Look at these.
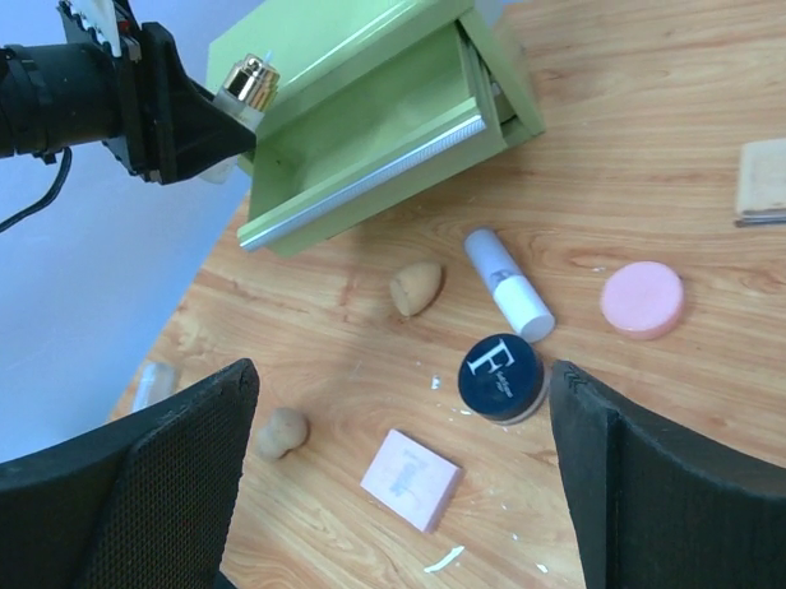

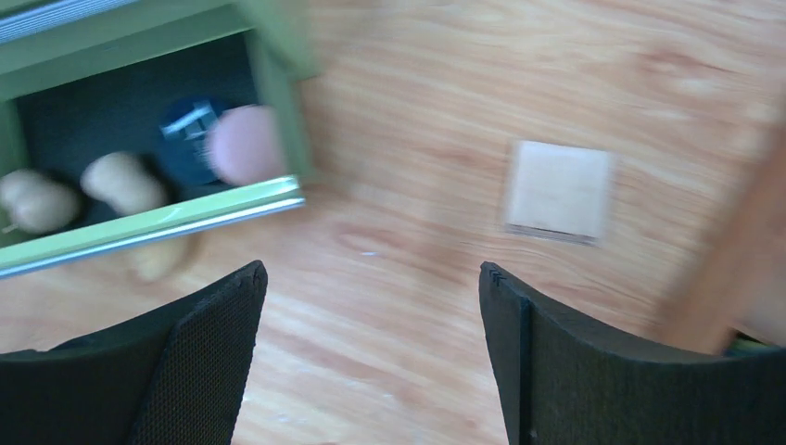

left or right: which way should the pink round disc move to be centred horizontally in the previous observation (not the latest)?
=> left
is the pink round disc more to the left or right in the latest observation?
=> left
